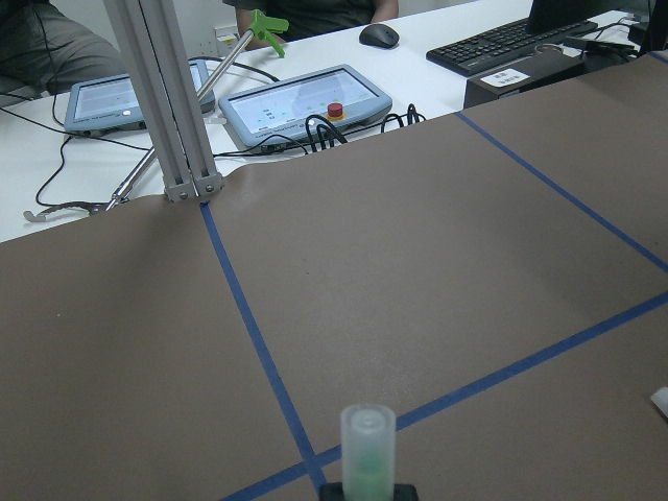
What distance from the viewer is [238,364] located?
43.0cm

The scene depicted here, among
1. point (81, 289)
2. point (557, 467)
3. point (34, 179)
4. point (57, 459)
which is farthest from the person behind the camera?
point (34, 179)

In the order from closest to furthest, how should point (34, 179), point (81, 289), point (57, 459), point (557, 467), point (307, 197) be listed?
1. point (557, 467)
2. point (57, 459)
3. point (81, 289)
4. point (307, 197)
5. point (34, 179)

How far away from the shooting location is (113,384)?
0.422m

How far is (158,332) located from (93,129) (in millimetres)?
645

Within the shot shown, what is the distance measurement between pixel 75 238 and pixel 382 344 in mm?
384

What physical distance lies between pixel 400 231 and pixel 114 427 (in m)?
0.338

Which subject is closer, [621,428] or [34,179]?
[621,428]

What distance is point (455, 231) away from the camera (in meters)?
0.538

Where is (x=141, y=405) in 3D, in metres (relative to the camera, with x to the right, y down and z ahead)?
(-0.162, 0.128, 0.406)

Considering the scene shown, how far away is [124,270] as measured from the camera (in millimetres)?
523

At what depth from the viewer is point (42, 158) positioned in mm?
906

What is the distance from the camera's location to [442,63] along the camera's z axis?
42.95 inches

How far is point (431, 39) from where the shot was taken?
120.9 centimetres

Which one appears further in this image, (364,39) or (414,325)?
(364,39)

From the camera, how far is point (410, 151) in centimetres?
65.9

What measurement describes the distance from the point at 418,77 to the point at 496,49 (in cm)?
20.5

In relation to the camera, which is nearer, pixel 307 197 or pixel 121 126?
pixel 307 197

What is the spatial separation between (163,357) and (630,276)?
1.493 ft

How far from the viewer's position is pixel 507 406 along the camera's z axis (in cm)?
38.7

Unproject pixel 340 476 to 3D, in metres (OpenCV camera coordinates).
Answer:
(0.005, 0.164, 0.355)

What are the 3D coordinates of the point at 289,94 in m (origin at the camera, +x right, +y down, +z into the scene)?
(-0.089, -0.318, 0.973)

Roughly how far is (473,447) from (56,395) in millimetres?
349
